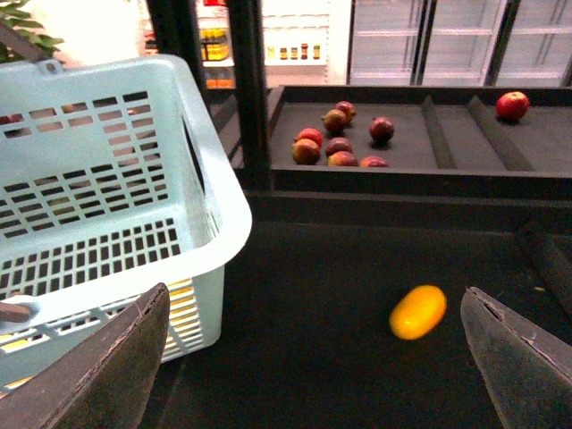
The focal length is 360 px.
line length the small yellow-orange fruit at (x=418, y=311) to the spot at (x=524, y=415)	49 centimeters.
straight-line distance the spot at (x=96, y=111) to the spot at (x=322, y=320)	44 centimeters.
estimated depth of the small yellow-orange fruit at (x=418, y=311)	53 centimeters.
more distant: the spot at (x=196, y=114) or the spot at (x=96, y=111)	The spot at (x=96, y=111).
the spot at (x=192, y=240) to the spot at (x=187, y=268) dist	25 centimeters.
the spot at (x=2, y=105) observed depth	35 centimeters.
line length the spot at (x=2, y=105) to the spot at (x=196, y=114)	21 centimeters.
